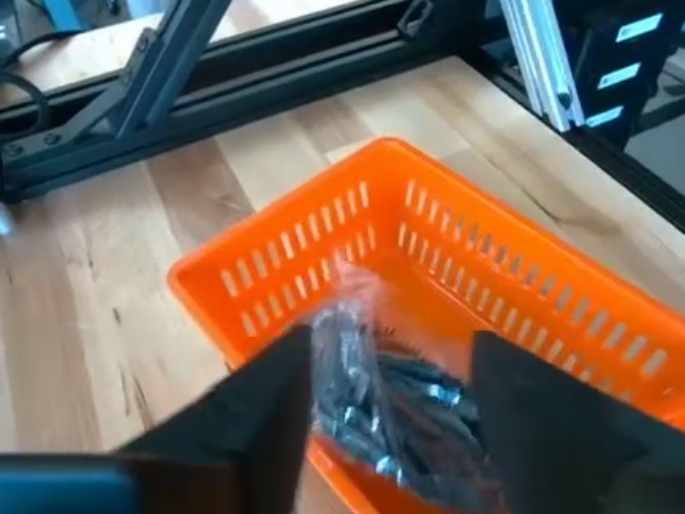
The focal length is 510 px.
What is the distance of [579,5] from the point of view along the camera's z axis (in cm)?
41.2

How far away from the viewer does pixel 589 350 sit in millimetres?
177

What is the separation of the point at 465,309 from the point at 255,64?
23.1cm

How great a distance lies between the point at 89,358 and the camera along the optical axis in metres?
0.229

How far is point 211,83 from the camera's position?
1.125ft

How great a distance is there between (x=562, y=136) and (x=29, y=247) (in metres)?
0.311

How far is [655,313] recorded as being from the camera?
0.500ft

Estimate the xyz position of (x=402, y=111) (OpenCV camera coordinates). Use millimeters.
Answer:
(39, -94, 334)

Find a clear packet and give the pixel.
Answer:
[383, 402]

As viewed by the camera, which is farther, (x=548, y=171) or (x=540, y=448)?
(x=548, y=171)

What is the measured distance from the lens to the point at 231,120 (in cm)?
32.6

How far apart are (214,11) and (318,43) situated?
11.3cm

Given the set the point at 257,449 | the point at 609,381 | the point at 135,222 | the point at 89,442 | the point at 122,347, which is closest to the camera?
the point at 257,449

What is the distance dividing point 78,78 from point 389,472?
1.122 feet

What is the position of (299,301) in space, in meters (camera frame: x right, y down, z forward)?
(-0.018, 0.019, 0.217)

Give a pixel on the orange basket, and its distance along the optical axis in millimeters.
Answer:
[533, 299], 187 millimeters

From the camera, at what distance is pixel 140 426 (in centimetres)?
20.6

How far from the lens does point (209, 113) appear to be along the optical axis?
1.040 feet

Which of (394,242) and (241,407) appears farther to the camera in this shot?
(394,242)
